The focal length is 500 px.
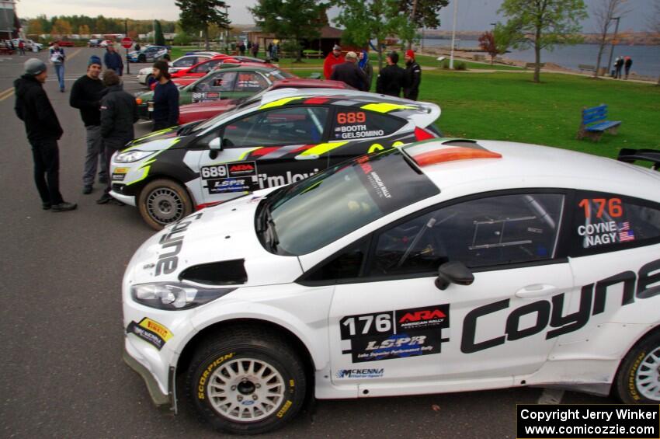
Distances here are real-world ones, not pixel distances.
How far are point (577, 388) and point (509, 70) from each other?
40.3 meters

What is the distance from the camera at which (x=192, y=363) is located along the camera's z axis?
2.87 metres

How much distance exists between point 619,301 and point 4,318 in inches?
181

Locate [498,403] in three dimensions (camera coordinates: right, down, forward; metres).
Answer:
(1.10, 1.19, 3.26)

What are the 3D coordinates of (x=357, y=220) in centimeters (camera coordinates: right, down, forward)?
(17, 0, 301)

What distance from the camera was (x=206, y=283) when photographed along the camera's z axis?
294 centimetres

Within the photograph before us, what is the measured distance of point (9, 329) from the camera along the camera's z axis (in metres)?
4.05

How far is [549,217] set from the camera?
9.82 feet

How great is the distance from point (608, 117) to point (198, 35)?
71741 mm

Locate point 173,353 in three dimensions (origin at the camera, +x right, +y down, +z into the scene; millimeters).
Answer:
(-887, 762, 2848)

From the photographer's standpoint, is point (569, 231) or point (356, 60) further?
point (356, 60)

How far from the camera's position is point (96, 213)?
683 cm

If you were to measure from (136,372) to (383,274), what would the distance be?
183cm

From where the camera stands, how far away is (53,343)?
12.7ft

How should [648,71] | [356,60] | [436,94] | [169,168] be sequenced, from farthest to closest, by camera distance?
[648,71], [436,94], [356,60], [169,168]

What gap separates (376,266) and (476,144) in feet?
4.92

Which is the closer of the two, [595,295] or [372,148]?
[595,295]

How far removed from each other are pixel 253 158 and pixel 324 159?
835 millimetres

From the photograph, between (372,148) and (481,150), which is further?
(372,148)

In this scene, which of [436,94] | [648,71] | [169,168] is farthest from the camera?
[648,71]

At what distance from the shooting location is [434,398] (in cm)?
329

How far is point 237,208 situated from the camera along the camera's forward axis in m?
3.92

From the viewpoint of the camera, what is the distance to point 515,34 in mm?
29844
